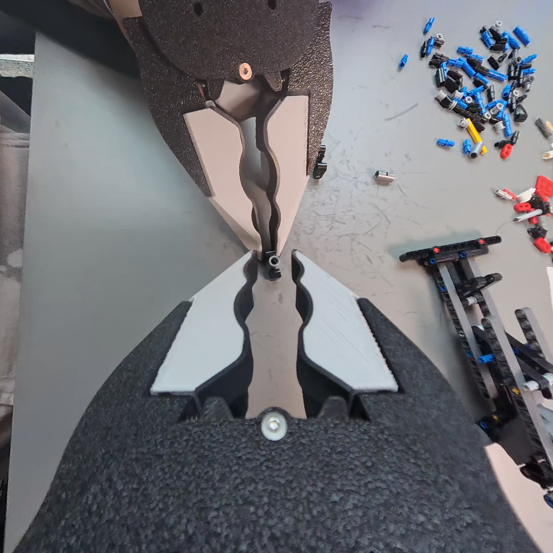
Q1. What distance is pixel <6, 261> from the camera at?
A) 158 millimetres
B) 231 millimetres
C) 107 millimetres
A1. A

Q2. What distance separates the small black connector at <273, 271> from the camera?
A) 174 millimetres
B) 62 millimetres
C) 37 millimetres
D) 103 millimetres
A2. A

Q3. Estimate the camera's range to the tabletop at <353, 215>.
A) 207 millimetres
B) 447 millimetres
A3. A

